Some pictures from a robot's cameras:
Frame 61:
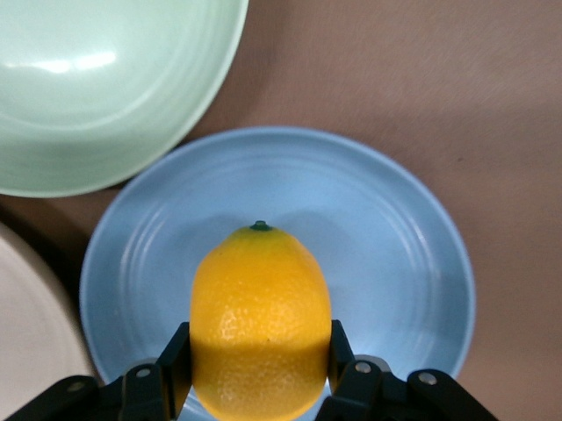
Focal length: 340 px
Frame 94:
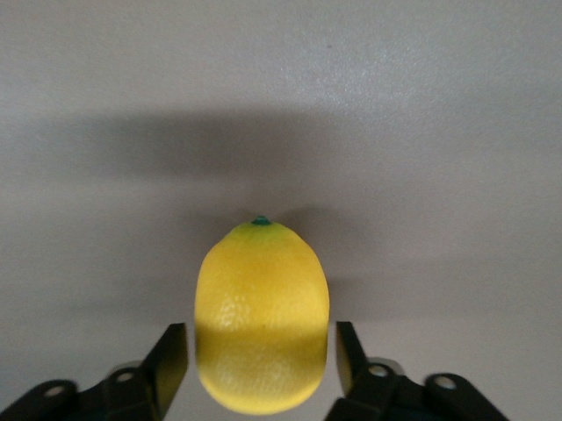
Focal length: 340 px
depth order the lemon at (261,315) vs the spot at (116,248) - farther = the spot at (116,248)
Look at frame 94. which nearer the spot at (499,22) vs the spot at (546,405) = the spot at (499,22)
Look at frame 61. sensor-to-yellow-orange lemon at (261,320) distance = 12.4 cm
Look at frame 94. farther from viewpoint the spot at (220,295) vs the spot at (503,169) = the spot at (503,169)
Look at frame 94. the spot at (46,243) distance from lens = 18.0 cm
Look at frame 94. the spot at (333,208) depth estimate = 17.4 cm
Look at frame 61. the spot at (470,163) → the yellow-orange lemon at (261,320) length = 13.3 cm
